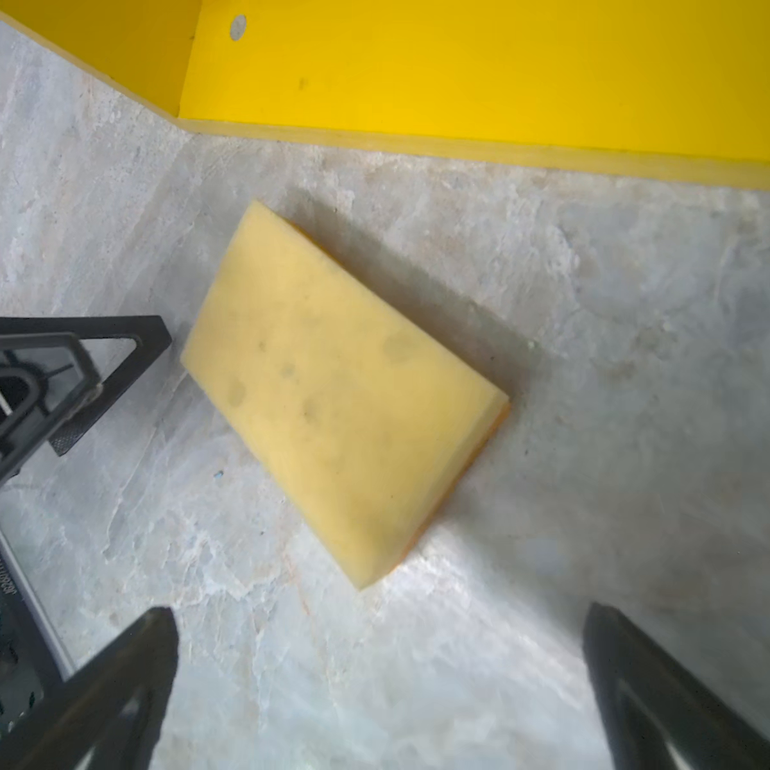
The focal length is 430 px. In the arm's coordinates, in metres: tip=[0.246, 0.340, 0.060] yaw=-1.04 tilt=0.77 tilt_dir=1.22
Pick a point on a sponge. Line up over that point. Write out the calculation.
Sponge: pixel (337, 393)
Going straight down, the gripper lands at: (455, 571)
Error right in the picture ≈ -0.028 m
Error up in the picture ≈ 0.053 m
Picture right, in the arm's axes = (cos(yaw), sin(yaw)) = (cos(-1.04), sin(-1.04)) = (0.506, -0.862)
Picture up, in the arm's axes = (-sin(yaw), cos(yaw)) = (0.862, 0.506)
Move = error right · picture right + error up · picture up = -0.028 · (0.506, -0.862) + 0.053 · (0.862, 0.506) = (0.032, 0.051) m
Goal = tip + move = (0.246, 0.340) + (0.032, 0.051) = (0.278, 0.391) m
Distance to move = √(0.032² + 0.051²) = 0.060 m
Lined up already (within 0.02 m)? 0.060 ≥ 0.02, so no
